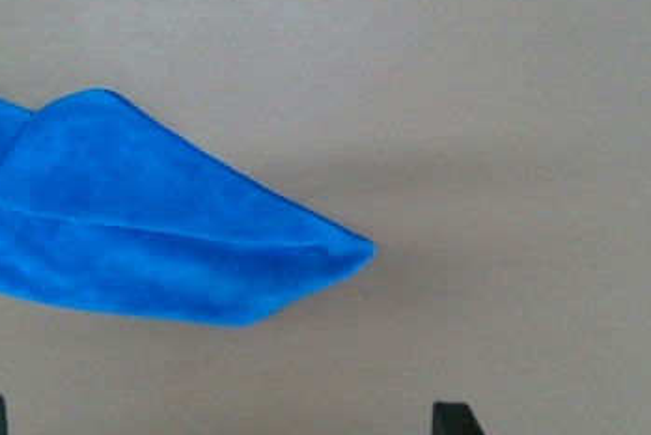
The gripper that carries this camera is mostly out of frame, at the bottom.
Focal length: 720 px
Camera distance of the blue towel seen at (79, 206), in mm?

553 mm

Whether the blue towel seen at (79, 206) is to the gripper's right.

no

